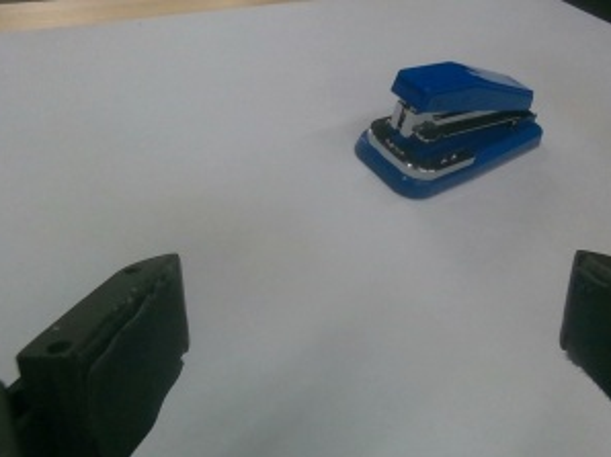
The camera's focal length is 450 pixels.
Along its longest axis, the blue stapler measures 0.109 metres.
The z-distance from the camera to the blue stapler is 0.255 metres.
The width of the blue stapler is 0.069 metres.
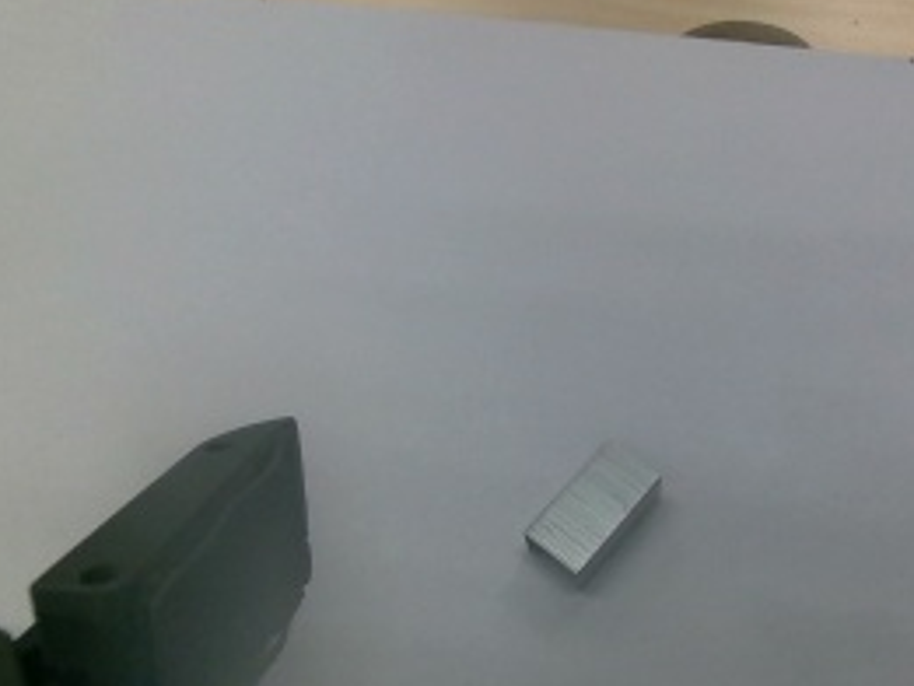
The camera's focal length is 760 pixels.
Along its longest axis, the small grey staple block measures 0.023 metres.
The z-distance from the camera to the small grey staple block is 0.135 metres.
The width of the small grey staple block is 0.013 metres.
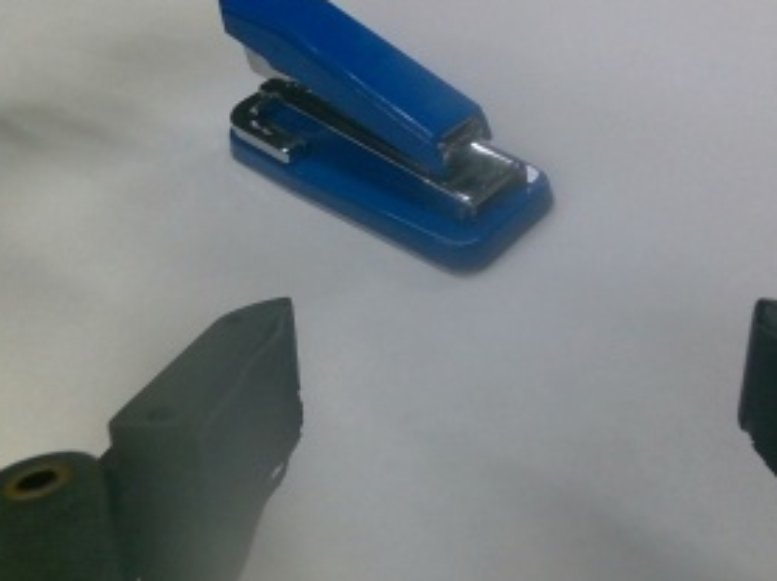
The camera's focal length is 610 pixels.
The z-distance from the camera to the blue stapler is 0.210 metres.
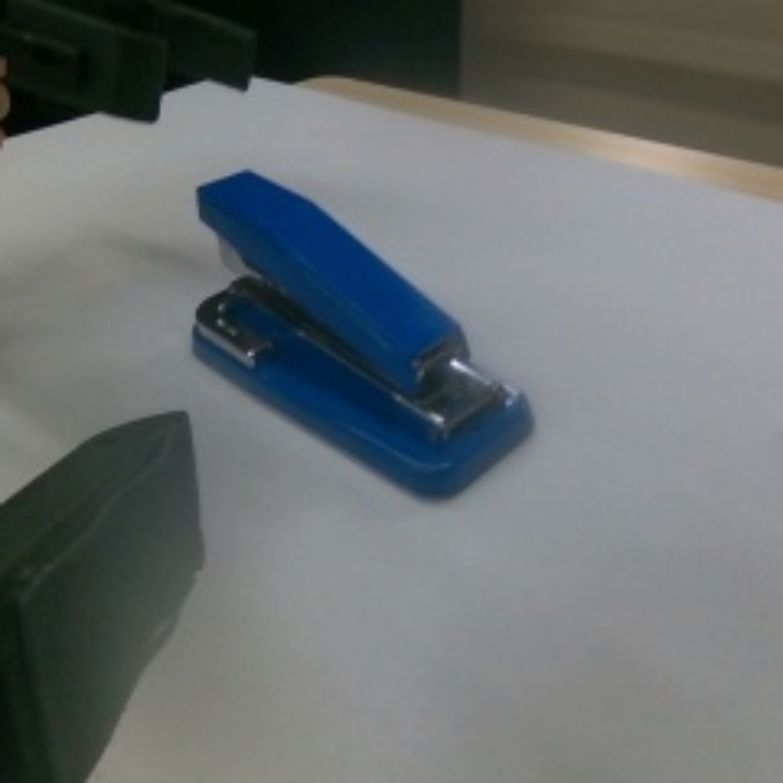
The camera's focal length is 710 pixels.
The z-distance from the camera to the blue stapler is 0.233 metres.
